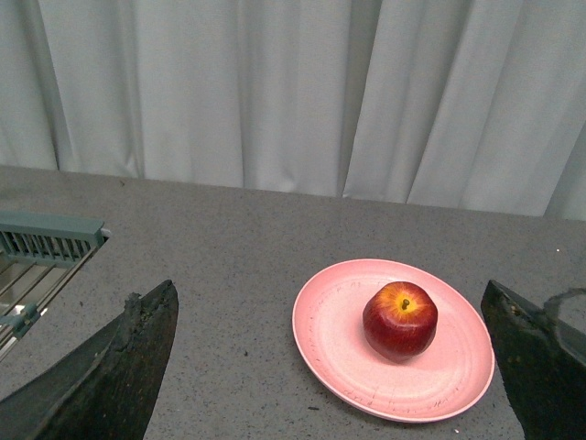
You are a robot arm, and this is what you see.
[request] What's the left-right and up-down distance between where the gripper is pointing and the apple? A rough figure will do.
[reply] Right by 0.10 m, down by 0.20 m.
[request] How much reach is still needed along the approach axis to get level with the apple? A rough figure will do.
[reply] 0.20 m.
